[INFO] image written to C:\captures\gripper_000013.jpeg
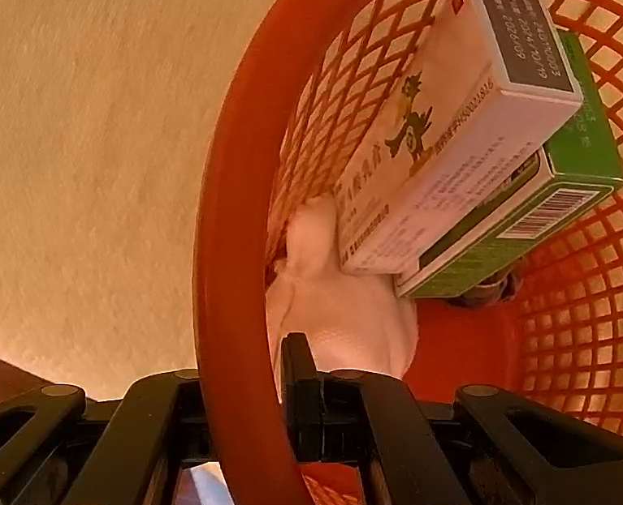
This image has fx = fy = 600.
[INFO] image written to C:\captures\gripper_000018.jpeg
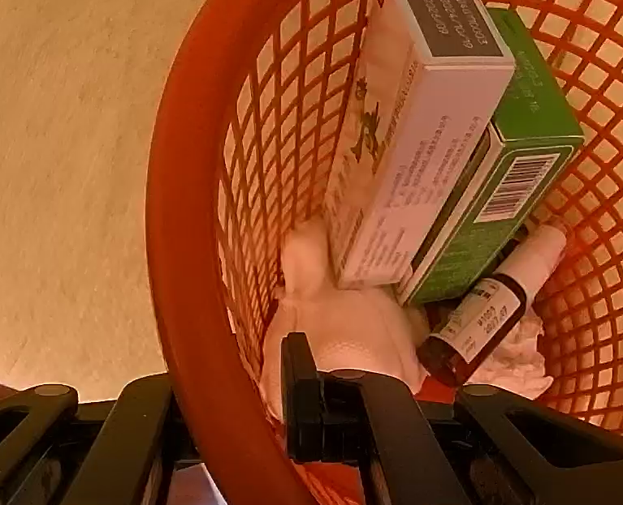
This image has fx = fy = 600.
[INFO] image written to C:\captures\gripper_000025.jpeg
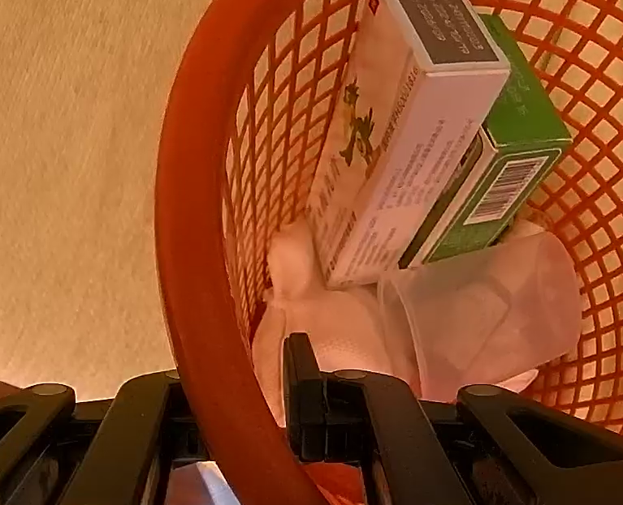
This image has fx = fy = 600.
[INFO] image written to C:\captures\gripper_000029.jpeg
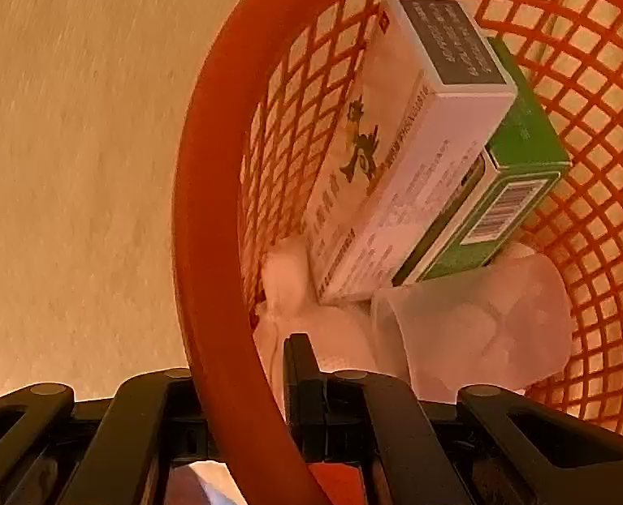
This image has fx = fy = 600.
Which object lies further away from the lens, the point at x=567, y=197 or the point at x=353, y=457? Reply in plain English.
That's the point at x=567, y=197.
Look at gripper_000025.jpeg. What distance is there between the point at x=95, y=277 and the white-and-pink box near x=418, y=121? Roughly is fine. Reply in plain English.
~7 inches
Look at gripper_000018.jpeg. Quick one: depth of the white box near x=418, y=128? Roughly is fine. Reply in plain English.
It's about 6 inches away.
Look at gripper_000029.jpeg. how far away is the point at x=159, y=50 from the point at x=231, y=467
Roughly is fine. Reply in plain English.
9 inches or so.
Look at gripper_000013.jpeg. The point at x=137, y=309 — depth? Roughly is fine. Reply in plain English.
Around 12 inches.
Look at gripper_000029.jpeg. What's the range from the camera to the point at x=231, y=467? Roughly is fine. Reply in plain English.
3 inches.
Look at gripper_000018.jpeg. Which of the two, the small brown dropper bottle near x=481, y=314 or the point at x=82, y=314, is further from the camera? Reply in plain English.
Looks like the point at x=82, y=314.
